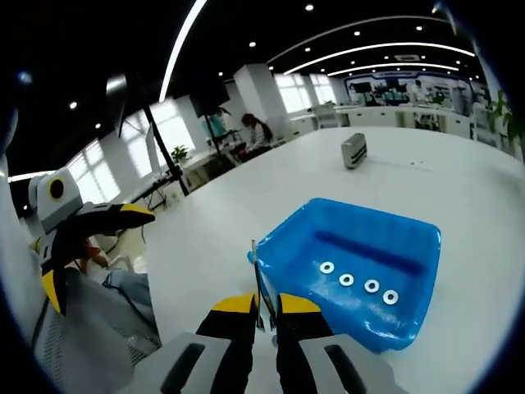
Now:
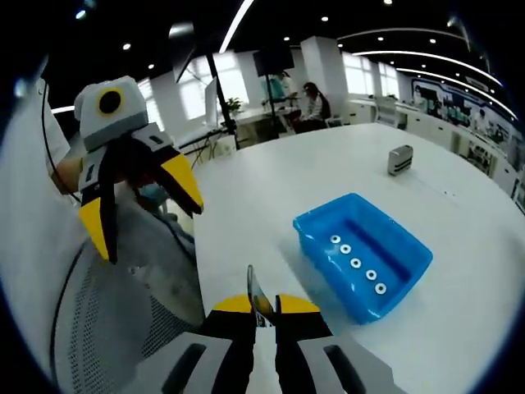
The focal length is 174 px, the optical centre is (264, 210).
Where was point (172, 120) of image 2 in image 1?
[125, 180]
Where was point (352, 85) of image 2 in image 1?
[289, 105]
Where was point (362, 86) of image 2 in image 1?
[299, 102]
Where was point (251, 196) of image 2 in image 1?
[203, 240]
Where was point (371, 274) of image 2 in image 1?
[371, 285]
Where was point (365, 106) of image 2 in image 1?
[306, 119]
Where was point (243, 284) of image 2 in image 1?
hidden
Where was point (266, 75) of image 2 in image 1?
[204, 115]
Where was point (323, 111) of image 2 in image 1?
[266, 136]
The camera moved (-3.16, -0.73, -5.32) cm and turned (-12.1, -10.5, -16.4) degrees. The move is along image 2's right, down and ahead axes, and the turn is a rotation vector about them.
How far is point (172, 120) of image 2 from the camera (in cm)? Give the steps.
Match in image 1: (125, 180)
Lens distortion: too large to triangulate
Depth by eye ≈ 329.6 cm
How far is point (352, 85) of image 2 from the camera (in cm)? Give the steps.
Match in image 1: (289, 105)
Lens distortion: too large to triangulate
Depth by eye ≈ 357.8 cm
